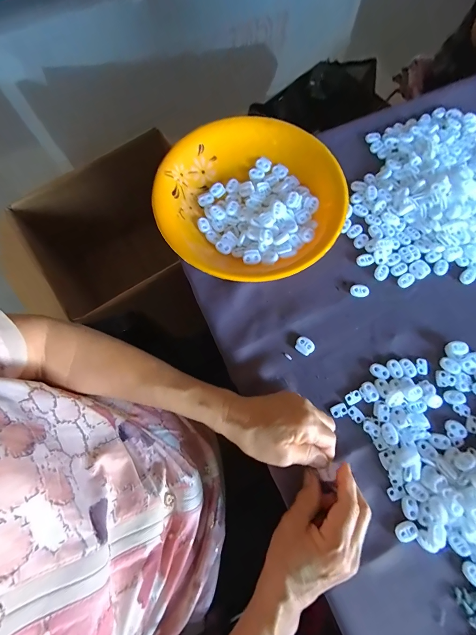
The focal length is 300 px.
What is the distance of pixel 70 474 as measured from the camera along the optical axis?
212mm

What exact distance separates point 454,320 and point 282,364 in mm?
223

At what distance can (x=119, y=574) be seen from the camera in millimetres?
226

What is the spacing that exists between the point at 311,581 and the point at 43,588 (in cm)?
20.5

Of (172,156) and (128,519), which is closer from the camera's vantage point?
(128,519)

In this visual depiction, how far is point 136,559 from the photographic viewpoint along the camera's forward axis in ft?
0.77

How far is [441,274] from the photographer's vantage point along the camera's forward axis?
0.39 metres

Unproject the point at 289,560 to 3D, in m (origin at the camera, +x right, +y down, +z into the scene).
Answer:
(0.046, 0.217, 0.266)

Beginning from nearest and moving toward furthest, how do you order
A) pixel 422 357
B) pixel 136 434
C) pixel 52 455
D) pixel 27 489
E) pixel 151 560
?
pixel 27 489
pixel 52 455
pixel 151 560
pixel 136 434
pixel 422 357

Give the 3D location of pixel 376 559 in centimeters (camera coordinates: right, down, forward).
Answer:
(14.0, 24.4, 30.1)

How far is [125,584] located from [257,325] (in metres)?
0.26

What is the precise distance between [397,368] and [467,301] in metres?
0.13

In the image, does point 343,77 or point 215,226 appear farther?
point 343,77

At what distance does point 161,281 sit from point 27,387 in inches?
16.32

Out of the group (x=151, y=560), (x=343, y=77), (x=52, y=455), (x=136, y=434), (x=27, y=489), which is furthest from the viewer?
(x=343, y=77)

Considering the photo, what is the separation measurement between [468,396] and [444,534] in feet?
0.49

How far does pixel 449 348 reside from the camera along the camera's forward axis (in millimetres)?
354

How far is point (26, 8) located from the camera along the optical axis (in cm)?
150.1

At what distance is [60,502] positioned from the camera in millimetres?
187

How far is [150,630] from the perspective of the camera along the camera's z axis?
0.26 meters

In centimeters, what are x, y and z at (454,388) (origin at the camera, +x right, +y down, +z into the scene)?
(25.0, 8.3, 34.5)

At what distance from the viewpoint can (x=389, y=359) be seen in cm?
35.7

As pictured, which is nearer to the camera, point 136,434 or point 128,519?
point 128,519
